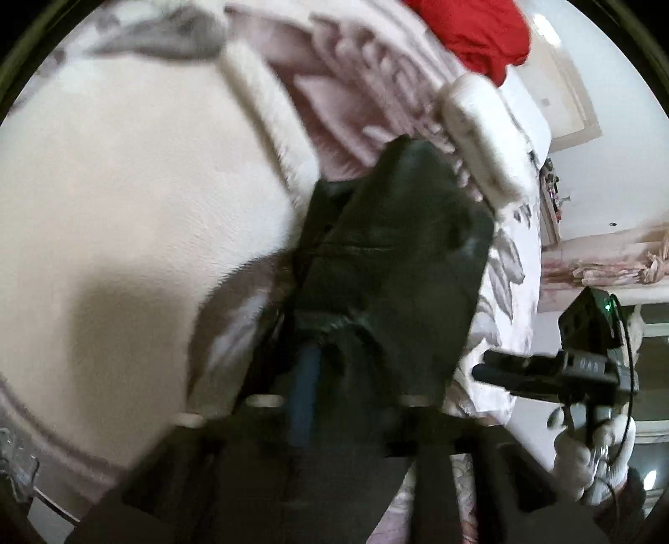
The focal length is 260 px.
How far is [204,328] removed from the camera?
141mm

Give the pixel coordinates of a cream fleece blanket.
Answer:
(126, 218)

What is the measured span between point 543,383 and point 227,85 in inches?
15.47

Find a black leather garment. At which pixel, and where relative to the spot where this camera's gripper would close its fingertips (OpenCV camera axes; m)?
(397, 268), offset (0.035, -0.044, 0.011)

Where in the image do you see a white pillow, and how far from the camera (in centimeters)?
(481,134), 30.7 centimeters

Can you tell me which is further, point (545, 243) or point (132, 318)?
point (545, 243)

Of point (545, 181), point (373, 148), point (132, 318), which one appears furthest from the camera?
point (545, 181)

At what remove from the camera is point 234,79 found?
0.472 ft

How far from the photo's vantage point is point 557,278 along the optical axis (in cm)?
108.5

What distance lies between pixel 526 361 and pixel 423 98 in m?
0.390

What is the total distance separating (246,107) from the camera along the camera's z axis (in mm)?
154

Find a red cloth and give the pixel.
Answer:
(472, 34)

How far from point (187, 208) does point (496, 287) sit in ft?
1.605

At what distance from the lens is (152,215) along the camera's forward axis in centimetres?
12.2

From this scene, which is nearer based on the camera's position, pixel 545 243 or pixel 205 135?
pixel 205 135

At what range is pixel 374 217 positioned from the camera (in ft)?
0.474

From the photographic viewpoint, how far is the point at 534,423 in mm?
853

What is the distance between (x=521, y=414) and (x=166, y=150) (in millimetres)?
1531

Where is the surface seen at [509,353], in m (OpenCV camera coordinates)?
(0.192, 0.076, 0.232)

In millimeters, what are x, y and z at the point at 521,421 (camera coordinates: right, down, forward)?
(939, 690, 916)

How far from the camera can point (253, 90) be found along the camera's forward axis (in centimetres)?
14.9
